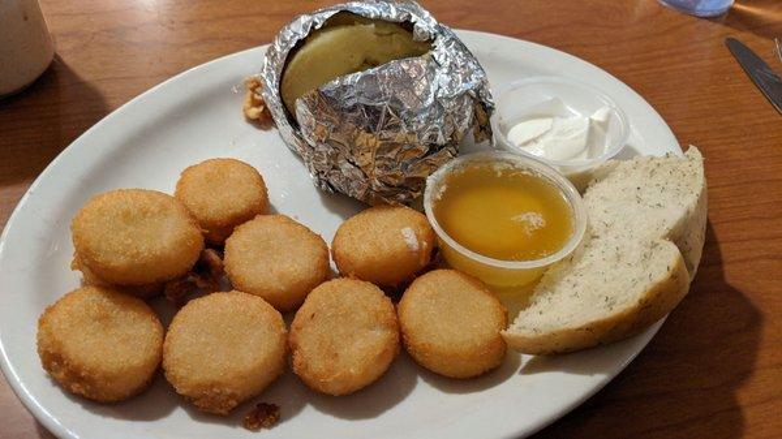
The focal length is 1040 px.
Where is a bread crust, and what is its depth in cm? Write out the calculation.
Location: (667, 241)
Edge pixels: (553, 353), (701, 158)
Size in pixels = √((701 - 553)² + (353 - 158)²) = 245 px
Real size ≈ 8.8 cm
Depth = focal length · real size / size in pixels = 1040 · 8.8 / 245 = 37.4 cm
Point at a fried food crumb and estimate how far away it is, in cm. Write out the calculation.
Location: (197, 279)
Edge pixels: (168, 300), (222, 258)
Size in pixels = √((222 - 168)² + (300 - 258)²) = 68 px
Real size ≈ 2.6 cm
Depth = focal length · real size / size in pixels = 1040 · 2.6 / 68 = 39.8 cm
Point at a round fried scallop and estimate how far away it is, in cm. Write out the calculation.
Location: (136, 237)
Edge pixels: (71, 229), (202, 242)
Size in pixels = √((202 - 71)² + (242 - 229)²) = 132 px
Real size ≈ 5.0 cm
Depth = focal length · real size / size in pixels = 1040 · 5.0 / 132 = 39.4 cm
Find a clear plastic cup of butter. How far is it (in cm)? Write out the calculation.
Location: (503, 216)
Edge pixels: (424, 198), (583, 235)
Size in pixels = √((583 - 424)² + (235 - 198)²) = 163 px
Real size ≈ 6.6 cm
Depth = focal length · real size / size in pixels = 1040 · 6.6 / 163 = 42.1 cm
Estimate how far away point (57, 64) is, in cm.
51.1
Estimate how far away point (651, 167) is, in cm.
42.2
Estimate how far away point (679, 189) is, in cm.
40.7
